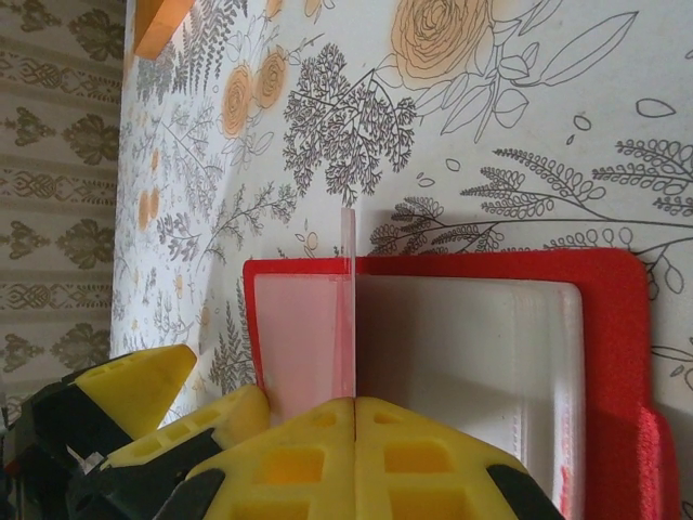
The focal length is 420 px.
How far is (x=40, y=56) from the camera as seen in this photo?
53.1cm

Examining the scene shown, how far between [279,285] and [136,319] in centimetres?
30.4

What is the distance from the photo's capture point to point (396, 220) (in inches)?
5.29

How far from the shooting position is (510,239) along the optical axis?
0.103 metres

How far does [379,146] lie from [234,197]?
0.390 feet

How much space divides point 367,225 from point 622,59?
8.3 cm

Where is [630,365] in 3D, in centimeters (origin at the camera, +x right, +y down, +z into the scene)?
(5.3, 2.0, 8.0)

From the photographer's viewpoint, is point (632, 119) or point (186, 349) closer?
point (632, 119)

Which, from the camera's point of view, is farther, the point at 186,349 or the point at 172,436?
the point at 186,349

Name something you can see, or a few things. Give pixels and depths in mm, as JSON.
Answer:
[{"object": "card holder", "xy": [613, 314], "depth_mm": 82}]

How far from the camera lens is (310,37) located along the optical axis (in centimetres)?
17.9

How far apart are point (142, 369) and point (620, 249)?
0.251 m

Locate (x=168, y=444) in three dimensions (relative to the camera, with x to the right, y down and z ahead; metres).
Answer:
(-0.066, 0.067, 0.153)

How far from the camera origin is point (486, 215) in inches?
4.28

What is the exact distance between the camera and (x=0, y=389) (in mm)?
515

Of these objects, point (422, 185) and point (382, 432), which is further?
point (422, 185)

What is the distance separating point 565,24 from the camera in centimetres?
9.4

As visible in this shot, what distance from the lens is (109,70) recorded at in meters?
0.578
